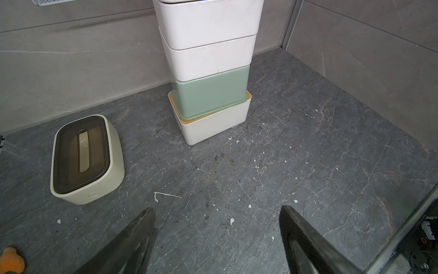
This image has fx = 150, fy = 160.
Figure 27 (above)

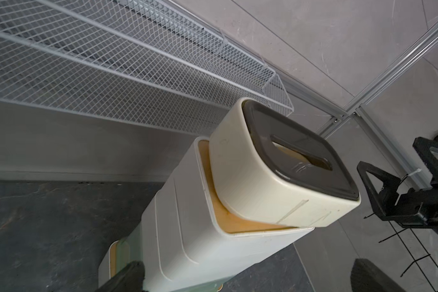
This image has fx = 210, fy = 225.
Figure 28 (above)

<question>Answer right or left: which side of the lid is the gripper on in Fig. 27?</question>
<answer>Right.</answer>
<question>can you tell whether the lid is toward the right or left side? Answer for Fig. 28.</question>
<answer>Right.</answer>
